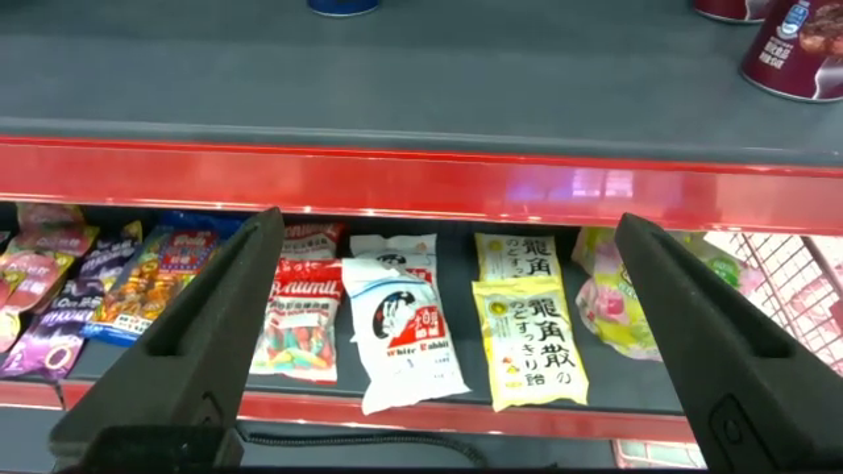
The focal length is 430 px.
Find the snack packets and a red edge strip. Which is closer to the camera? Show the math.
Snack packets: pixel (395, 329), depth ≈ 53.3 cm
Red edge strip: pixel (395, 171), depth ≈ 24.4 cm
Comparison: 24.4 < 53.3
Closer to the camera: red edge strip
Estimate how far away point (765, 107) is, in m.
0.265
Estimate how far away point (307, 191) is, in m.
0.253
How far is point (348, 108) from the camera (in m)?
0.261
